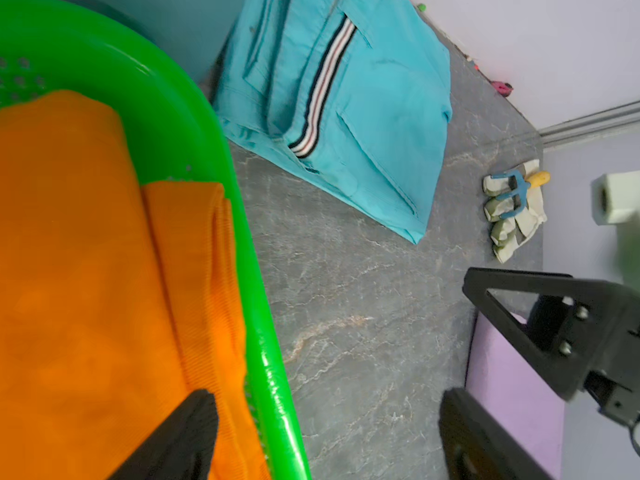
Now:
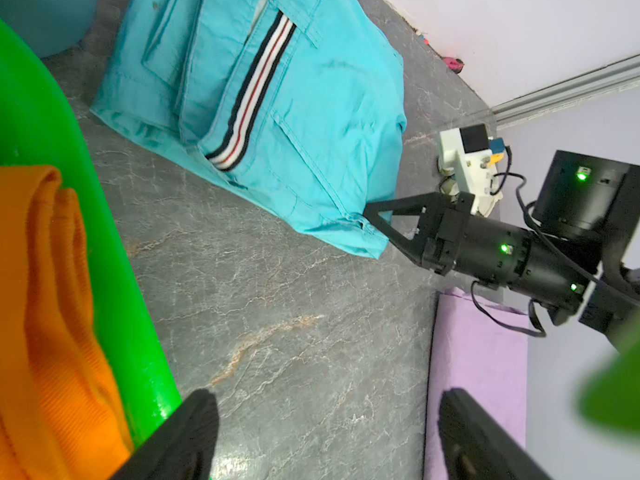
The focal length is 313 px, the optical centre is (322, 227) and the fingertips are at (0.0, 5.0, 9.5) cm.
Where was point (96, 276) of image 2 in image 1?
[238, 261]
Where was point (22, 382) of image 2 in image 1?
[201, 331]
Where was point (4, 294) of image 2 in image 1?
[193, 269]
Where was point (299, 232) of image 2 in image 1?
[355, 241]
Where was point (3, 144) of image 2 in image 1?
[180, 161]
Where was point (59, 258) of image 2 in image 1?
[226, 249]
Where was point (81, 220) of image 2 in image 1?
[232, 221]
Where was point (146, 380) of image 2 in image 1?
[260, 346]
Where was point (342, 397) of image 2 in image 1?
[384, 395]
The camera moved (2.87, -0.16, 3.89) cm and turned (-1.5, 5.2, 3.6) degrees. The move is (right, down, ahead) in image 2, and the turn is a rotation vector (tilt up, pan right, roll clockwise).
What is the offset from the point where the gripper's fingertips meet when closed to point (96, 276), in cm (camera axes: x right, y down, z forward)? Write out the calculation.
In image 1: (238, 261)
Lens distortion: small
Corrected for the turn = (238, 261) rotated by (1.5, -5.2, -3.6) degrees = (209, 260)
Disparity in x = 209 − 96 = 113 px
Pixels from centre = 209 − 322 = -113 px
Depth = (focal length × move right − pixels from centre × move ahead) ÷ disparity = (313 × 2.87 − (-113) × 3.89) ÷ 113 = (898.31 − (-439.57)) ÷ 113 = 1337.88 ÷ 113 = 11.8 cm
Right of the camera = (x − centre x) × depth ÷ focal length = (96 − 322) × 11.8 ÷ 313 = -8.5 cm
Down from the camera = (y − centre y) × depth ÷ focal length = (276 − 227) × 11.8 ÷ 313 = 1.8 cm
From the fingertips = (right, down, depth) − fingertips = (-8.5, 1.8, 11.8) − (0.0, 5.0, 9.5) = (-8.5, -3.2, 2.3) cm
Between the fingers? no
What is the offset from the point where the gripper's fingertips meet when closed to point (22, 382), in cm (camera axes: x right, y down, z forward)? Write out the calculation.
In image 1: (201, 331)
Lens distortion: small
Corrected for the turn = (201, 331) rotated by (1.5, -5.2, -3.6) degrees = (175, 334)
Disparity in x = 175 − 22 = 153 px
Pixels from centre = 175 − 322 = -147 px
Depth = (focal length × move right − pixels from centre × move ahead) ÷ disparity = (313 × 2.87 − (-147) × 3.89) ÷ 153 = (898.31 − (-571.83)) ÷ 153 = 1470.14 ÷ 153 = 9.6 cm
Right of the camera ≈ -9.2 cm
Down from the camera ≈ 4.5 cm
From the fingertips = (right, down, depth) − fingertips = (-9.2, 4.5, 9.6) − (0.0, 5.0, 9.5) = (-9.2, -0.5, 0.1) cm
Between the fingers? no
